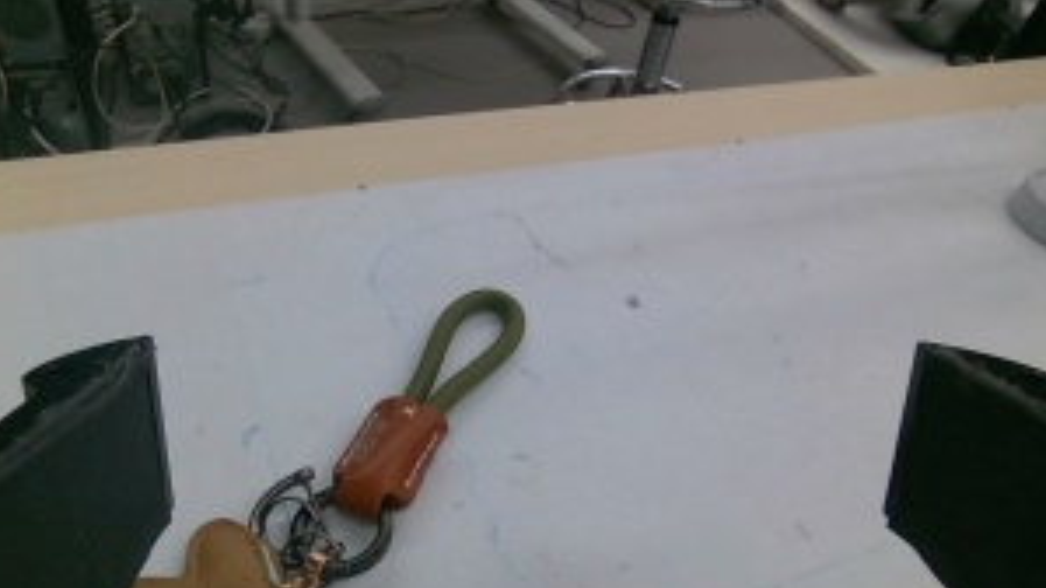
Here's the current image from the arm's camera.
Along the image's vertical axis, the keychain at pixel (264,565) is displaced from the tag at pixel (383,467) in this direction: down.
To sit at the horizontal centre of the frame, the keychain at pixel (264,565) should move right.
